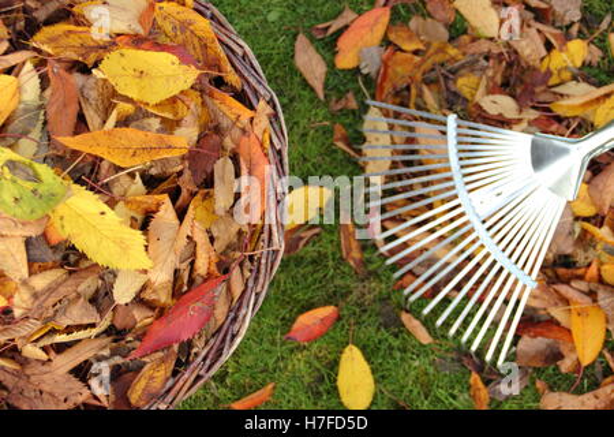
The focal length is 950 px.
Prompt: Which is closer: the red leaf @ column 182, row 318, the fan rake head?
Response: Between the fan rake head and the red leaf @ column 182, row 318, the nearer to the camera turns out to be the red leaf.

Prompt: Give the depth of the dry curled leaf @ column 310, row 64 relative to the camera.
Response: The depth of the dry curled leaf @ column 310, row 64 is 123 centimeters.

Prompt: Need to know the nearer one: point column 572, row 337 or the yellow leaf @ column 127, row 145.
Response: Checking point column 572, row 337 against the yellow leaf @ column 127, row 145, the one with less depth is the yellow leaf @ column 127, row 145.

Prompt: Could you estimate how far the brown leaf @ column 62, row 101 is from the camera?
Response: The photo places the brown leaf @ column 62, row 101 at a depth of 95 centimeters.

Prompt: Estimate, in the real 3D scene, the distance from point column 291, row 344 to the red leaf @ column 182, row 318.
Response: The estimated distance from the red leaf @ column 182, row 318 to point column 291, row 344 is 29 centimeters.

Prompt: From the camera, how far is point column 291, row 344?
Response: From the viewpoint of this photo, point column 291, row 344 is 125 centimeters away.

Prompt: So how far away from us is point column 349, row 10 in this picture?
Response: Point column 349, row 10 sits 123 centimeters from the camera.

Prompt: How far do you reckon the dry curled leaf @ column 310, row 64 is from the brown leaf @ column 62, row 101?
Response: The estimated distance from the brown leaf @ column 62, row 101 to the dry curled leaf @ column 310, row 64 is 39 centimeters.

